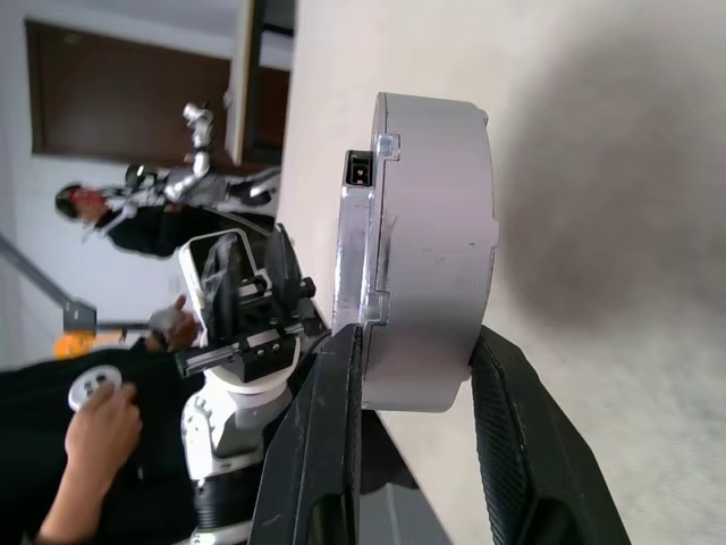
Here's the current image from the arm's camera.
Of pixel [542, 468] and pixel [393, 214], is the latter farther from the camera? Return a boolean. true
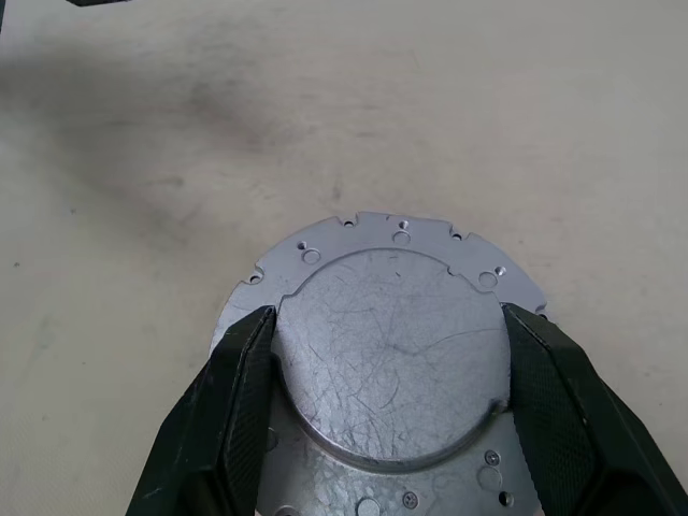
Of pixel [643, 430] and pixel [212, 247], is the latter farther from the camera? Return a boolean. true
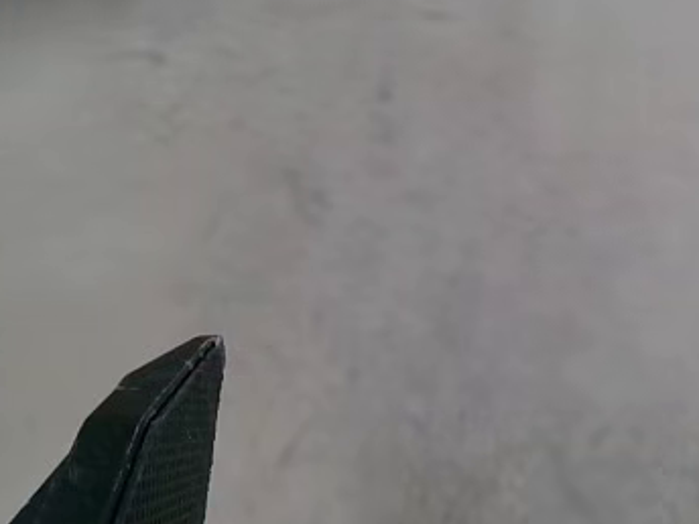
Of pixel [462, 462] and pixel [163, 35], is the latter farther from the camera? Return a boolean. true
